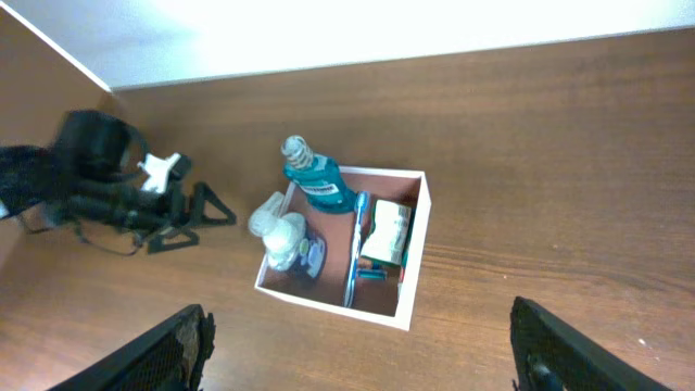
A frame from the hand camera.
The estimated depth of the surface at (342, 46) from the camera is 0.708m.
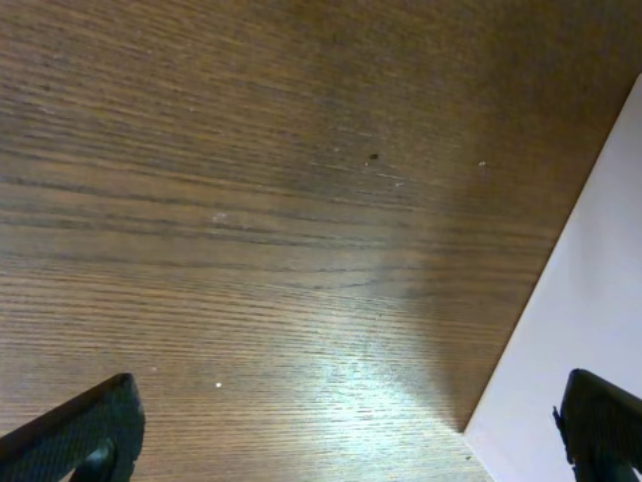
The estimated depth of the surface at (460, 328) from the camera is 0.193m.
